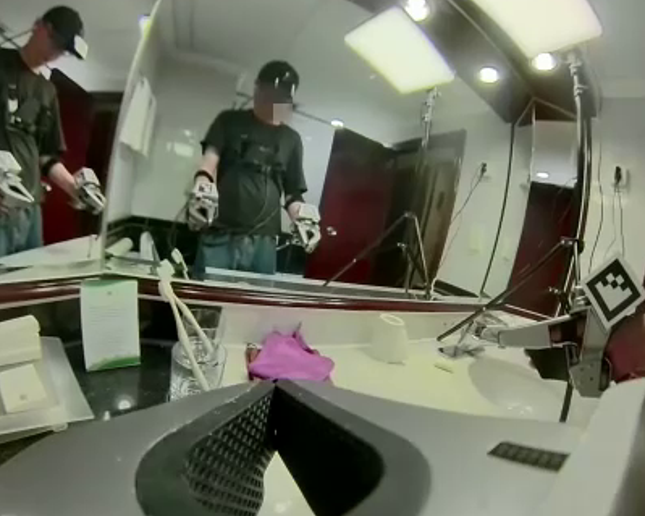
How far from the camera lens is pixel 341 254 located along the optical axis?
2124 mm

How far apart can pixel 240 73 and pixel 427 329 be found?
204.5cm

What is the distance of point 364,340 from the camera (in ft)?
2.134

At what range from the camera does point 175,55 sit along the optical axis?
1.267m

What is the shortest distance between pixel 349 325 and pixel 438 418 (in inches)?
21.81

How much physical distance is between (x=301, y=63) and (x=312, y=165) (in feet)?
2.548

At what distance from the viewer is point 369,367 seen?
546 millimetres

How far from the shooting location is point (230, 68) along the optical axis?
1.487 meters

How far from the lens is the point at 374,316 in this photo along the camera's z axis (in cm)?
64.2

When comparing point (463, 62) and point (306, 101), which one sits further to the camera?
point (306, 101)

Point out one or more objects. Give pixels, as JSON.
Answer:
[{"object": "white toothbrush", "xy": [178, 314]}]

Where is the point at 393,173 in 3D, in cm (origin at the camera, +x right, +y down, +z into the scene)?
(68.1, -78.1, 224.1)

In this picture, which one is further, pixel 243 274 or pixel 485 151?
pixel 485 151

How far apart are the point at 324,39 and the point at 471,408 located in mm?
1793

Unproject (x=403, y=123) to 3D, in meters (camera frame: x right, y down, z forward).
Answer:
(0.755, -1.186, 2.034)

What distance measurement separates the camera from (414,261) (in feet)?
3.308

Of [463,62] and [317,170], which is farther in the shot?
[317,170]

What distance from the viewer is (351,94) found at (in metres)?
1.734
